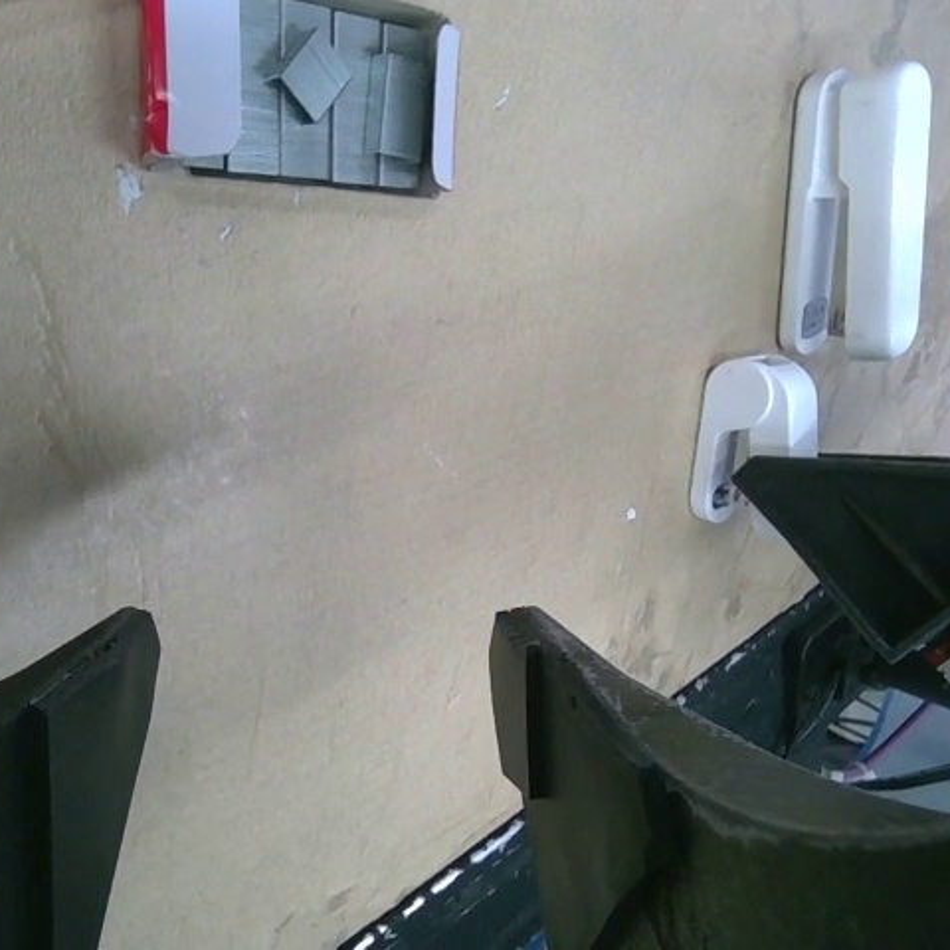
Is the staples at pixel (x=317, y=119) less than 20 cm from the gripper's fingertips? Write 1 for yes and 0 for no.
1
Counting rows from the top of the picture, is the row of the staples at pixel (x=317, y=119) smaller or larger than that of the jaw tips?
smaller
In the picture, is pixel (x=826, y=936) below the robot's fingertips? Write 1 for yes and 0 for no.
1
